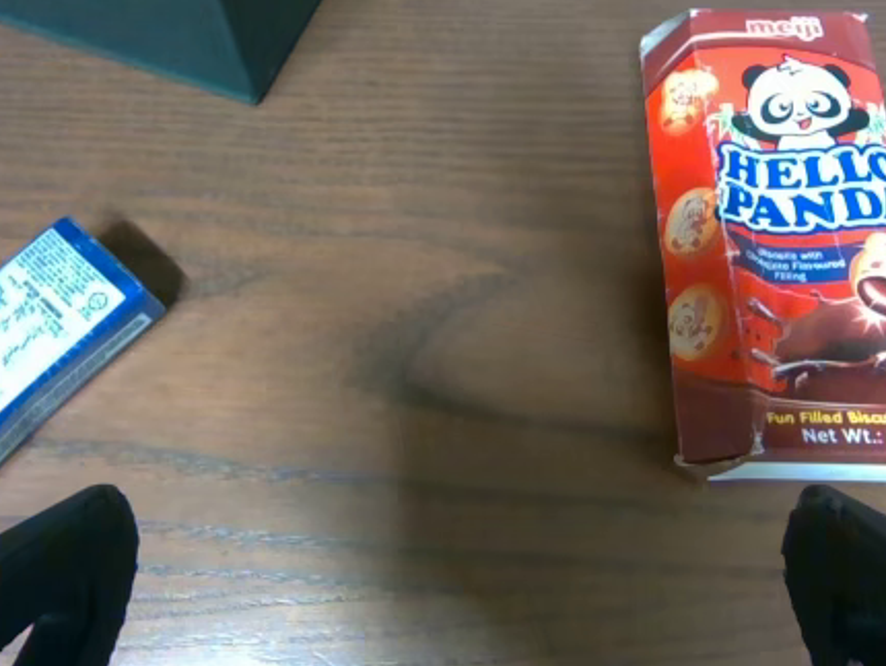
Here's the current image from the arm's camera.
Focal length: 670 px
**Question:** In 3D, how far are the fingertips from the Hello Panda box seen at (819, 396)?
**Answer:** about 116 mm

